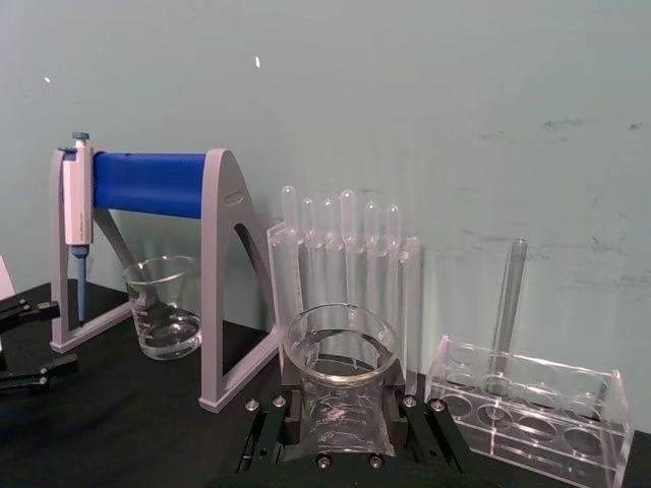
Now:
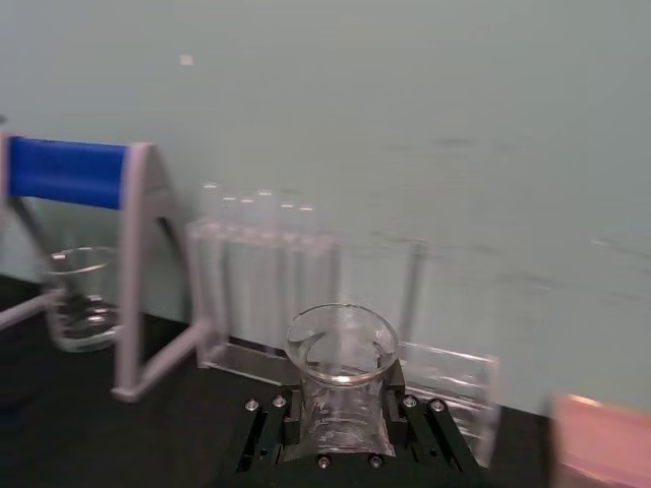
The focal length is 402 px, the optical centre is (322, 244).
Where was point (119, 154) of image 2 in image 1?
[198, 161]
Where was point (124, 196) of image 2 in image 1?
[203, 204]
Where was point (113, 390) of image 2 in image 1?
[198, 400]
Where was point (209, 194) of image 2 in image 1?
[288, 198]
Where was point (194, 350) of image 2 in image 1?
[273, 359]
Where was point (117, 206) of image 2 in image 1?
[196, 215]
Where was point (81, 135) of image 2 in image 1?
[159, 147]
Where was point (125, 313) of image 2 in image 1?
[205, 321]
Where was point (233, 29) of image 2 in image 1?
[305, 24]
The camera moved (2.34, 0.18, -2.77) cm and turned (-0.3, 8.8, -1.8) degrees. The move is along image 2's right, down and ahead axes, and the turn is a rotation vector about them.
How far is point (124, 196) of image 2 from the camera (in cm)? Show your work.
Match in image 1: (203, 204)
Lens distortion: small
Without the rotation = (203, 204) rotated by (0.3, -8.8, 1.8) degrees = (133, 194)
Parallax in x = 133 - 124 = 9 px, too small to triangulate
Estimated depth ≈ 40.9 cm
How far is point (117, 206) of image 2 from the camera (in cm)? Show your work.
Match in image 1: (196, 215)
Lens distortion: small
Without the rotation = (196, 215) rotated by (0.3, -8.8, 1.8) degrees = (125, 206)
Parallax in x = 125 - 117 = 8 px, too small to triangulate
Estimated depth ≈ 42.3 cm
